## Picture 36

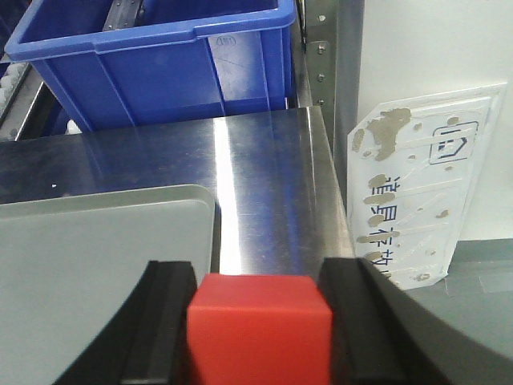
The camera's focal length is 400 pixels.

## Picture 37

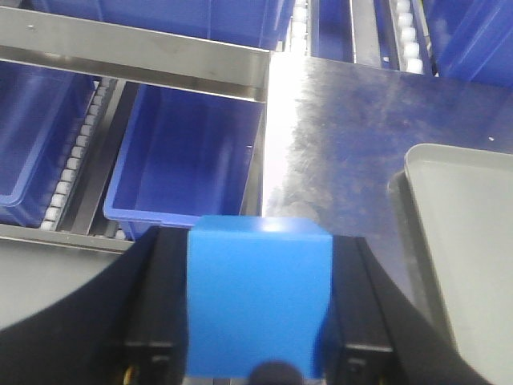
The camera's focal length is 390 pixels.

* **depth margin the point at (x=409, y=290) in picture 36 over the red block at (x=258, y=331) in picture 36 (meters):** 1.112
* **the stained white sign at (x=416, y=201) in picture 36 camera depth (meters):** 0.960
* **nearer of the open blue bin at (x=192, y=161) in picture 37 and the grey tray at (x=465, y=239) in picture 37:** grey tray
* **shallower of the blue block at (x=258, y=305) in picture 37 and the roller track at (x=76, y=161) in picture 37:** blue block
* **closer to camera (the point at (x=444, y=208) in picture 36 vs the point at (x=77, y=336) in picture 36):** point at (x=77, y=336) in picture 36
